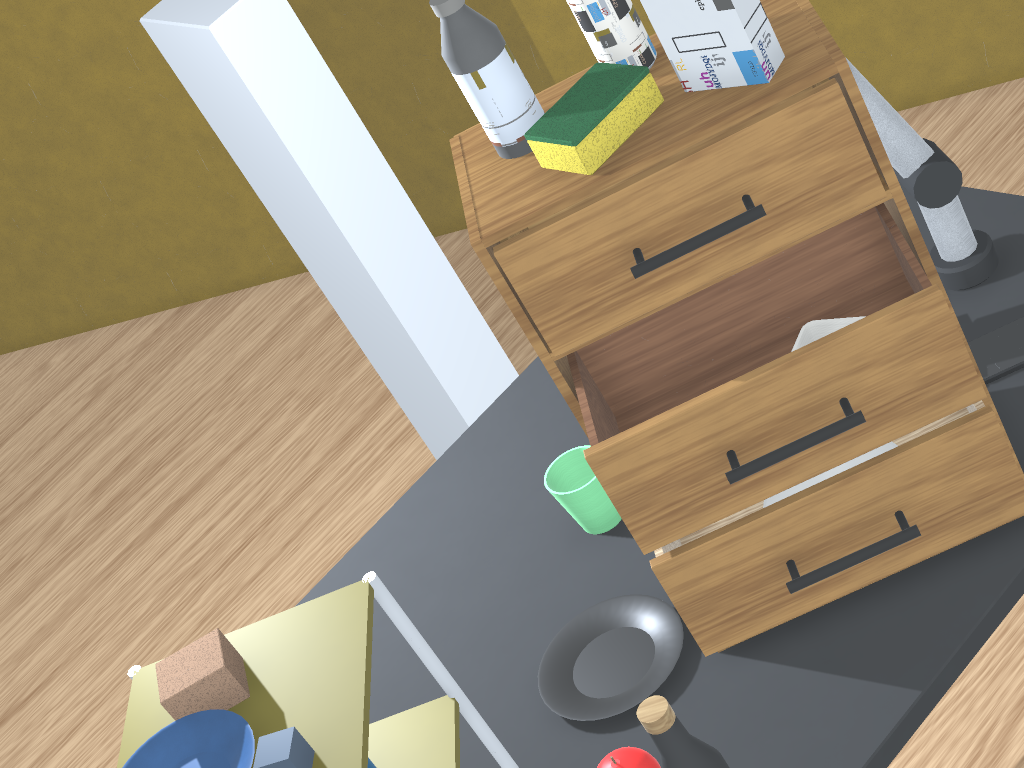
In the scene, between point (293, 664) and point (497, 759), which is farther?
point (497, 759)

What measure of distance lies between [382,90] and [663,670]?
286.6 cm

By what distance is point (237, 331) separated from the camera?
16.497 feet

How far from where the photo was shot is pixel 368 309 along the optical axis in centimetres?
372.3

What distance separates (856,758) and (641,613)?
347mm

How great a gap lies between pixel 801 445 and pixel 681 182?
255mm

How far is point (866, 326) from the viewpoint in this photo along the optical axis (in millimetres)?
1587

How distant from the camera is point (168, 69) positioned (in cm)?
471.9

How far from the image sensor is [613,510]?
7.250ft

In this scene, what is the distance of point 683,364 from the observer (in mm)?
1845

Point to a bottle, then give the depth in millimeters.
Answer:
(488, 76), 1701 millimeters

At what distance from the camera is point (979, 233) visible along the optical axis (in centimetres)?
225.6

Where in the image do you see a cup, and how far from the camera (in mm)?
(581, 492), 2170 mm

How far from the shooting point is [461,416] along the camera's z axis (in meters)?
3.794

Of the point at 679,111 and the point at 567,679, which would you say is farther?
the point at 567,679

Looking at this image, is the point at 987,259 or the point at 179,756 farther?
the point at 987,259

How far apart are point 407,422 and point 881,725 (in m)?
2.592

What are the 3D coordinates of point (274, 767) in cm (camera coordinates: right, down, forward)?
(-20.0, 32.3, 157.2)

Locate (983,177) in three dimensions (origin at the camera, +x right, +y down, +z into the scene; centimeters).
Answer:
(101.1, -44.3, 400.4)
